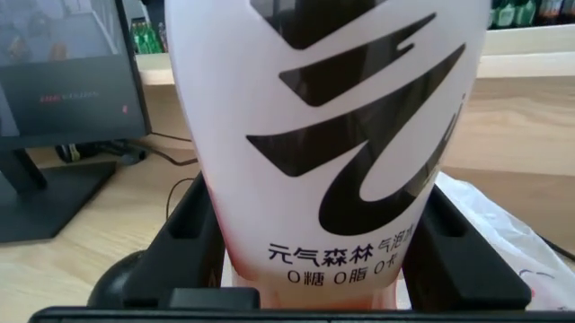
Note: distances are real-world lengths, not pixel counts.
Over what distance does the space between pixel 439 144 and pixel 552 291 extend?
0.221 metres

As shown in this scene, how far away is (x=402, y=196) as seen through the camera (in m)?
0.064

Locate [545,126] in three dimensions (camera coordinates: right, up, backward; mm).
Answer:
(313, 42, -348)

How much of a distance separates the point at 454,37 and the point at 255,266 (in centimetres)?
6.6

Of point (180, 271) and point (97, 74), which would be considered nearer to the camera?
point (180, 271)

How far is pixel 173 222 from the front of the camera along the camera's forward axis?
0.084 m

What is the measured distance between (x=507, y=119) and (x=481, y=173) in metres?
0.078

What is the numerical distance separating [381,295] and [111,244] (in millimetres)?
370

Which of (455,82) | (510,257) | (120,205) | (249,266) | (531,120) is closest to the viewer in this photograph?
(455,82)

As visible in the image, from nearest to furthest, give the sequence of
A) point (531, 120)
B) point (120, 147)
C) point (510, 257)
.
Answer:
point (510, 257), point (531, 120), point (120, 147)

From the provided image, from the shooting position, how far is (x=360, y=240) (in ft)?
0.221

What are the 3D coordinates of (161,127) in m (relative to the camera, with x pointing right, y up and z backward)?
(-0.223, 0.061, -0.530)

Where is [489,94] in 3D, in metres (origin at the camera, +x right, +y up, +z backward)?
(0.245, 0.081, -0.348)

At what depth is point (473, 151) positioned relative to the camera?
15.41 inches

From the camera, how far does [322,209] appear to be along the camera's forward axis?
6.1 cm

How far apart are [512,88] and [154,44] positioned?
1.828 meters

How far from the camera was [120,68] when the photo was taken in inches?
13.94

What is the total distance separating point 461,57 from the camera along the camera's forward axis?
0.166 ft

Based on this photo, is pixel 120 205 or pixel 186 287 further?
pixel 120 205

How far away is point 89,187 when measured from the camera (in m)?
0.455

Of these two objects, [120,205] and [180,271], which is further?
[120,205]

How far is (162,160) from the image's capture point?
0.528m

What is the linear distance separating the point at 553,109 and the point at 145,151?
60.6 cm
